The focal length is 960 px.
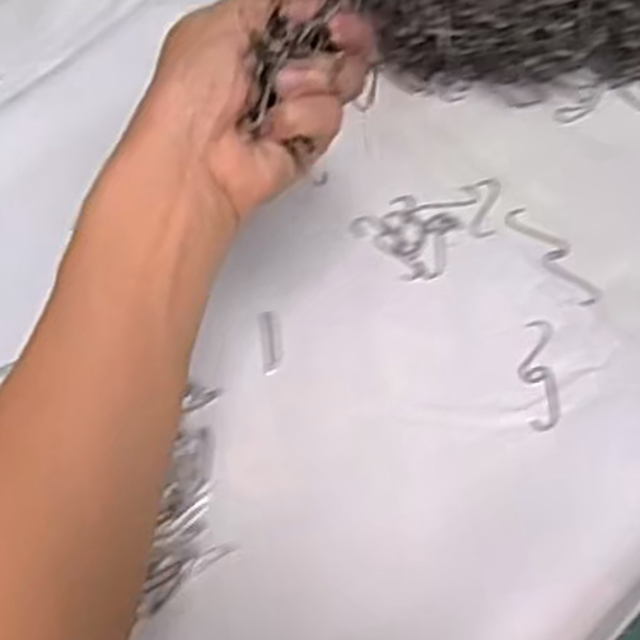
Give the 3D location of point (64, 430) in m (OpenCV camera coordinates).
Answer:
(-0.081, 0.036, 0.314)

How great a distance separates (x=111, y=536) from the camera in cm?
31.3

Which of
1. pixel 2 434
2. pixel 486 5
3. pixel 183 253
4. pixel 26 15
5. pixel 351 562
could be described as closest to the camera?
pixel 2 434

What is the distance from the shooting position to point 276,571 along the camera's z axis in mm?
443

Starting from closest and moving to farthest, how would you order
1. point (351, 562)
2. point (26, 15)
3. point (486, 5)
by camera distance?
point (351, 562) → point (486, 5) → point (26, 15)

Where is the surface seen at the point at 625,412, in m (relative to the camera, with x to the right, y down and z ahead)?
(0.153, 0.046, 0.467)

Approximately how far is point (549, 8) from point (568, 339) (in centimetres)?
17.0

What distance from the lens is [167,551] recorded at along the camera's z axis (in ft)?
1.47

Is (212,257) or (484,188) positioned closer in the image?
(212,257)

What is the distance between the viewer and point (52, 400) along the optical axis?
0.32 metres

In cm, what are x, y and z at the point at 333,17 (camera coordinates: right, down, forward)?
(0.6, -11.9, 38.9)

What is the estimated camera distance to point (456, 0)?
50.5 centimetres

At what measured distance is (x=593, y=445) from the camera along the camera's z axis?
0.46 metres

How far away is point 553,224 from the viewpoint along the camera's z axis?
517 mm

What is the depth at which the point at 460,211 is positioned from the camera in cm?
52.5

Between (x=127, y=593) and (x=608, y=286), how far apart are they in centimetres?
30.2

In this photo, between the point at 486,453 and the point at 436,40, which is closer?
the point at 486,453

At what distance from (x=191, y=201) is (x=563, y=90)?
11.13 inches

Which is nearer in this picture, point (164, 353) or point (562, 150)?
point (164, 353)

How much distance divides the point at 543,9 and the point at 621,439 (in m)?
0.22

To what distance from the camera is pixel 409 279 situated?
506 mm

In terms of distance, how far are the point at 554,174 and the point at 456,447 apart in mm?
171

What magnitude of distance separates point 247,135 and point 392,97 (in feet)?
0.65
